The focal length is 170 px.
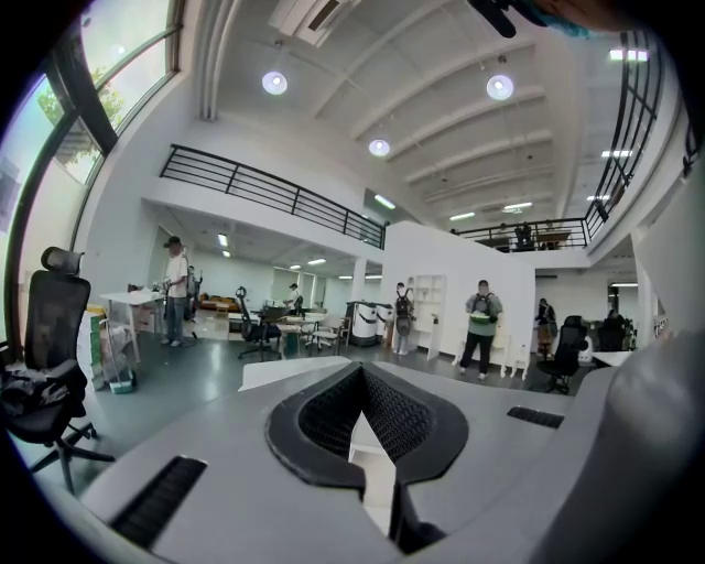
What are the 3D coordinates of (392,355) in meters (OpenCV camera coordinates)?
(0.807, 1.651, 3.524)

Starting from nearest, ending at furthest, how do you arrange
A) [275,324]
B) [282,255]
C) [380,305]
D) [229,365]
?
[229,365] < [275,324] < [380,305] < [282,255]

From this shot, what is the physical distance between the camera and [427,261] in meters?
4.279

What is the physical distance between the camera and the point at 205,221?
318.8 centimetres

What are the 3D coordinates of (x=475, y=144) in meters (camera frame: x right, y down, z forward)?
(3.882, -4.505, 3.827)

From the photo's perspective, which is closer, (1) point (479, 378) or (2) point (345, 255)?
(1) point (479, 378)

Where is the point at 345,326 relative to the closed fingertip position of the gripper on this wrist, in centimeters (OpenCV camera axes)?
(-29.6, 107.5, 399.7)

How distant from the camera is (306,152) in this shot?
12.685ft

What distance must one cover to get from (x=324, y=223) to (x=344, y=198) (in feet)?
3.556

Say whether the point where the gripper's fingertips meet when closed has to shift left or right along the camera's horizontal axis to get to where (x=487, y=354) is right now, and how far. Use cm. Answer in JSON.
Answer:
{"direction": "right", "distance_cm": 233.9}

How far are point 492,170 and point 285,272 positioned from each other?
9648mm

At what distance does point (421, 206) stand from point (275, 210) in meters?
6.284

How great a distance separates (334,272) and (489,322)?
6.324m

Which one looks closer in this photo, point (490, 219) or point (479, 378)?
point (479, 378)

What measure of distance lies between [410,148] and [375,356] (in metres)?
6.487

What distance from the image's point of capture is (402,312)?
397.1 cm

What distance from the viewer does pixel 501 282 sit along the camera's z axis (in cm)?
290.0

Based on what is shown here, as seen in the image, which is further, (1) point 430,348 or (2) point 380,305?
(2) point 380,305

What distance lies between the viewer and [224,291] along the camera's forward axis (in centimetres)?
608.8

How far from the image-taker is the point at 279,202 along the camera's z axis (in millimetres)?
3555

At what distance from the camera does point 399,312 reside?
401.3 centimetres

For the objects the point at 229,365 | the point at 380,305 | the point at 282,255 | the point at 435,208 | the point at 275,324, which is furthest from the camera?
the point at 435,208

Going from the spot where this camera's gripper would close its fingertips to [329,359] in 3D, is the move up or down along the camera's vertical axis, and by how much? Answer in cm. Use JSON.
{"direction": "down", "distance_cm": 48.9}

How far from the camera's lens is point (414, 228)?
15.518 feet

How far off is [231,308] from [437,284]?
7.741 metres

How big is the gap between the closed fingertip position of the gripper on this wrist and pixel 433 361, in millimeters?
3875

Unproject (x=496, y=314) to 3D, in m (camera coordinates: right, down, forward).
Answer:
(2.490, 0.583, 2.442)
